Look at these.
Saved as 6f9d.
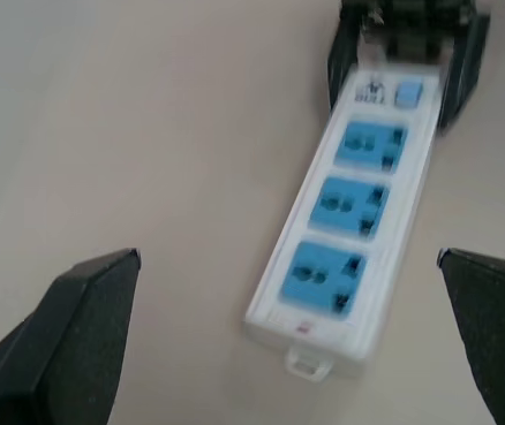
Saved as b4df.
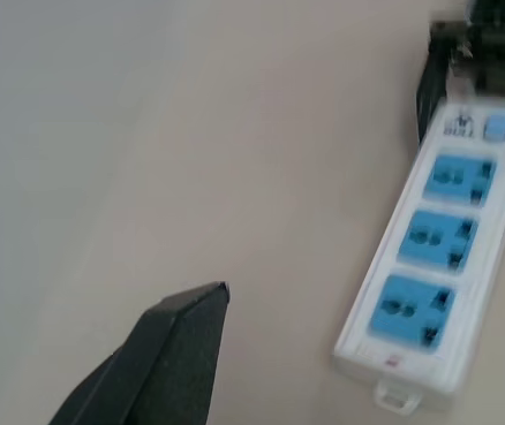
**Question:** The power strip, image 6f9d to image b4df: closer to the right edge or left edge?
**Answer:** Right edge.

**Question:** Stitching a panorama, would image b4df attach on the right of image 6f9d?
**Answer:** No.

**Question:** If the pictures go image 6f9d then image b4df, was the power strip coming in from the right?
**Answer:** No.

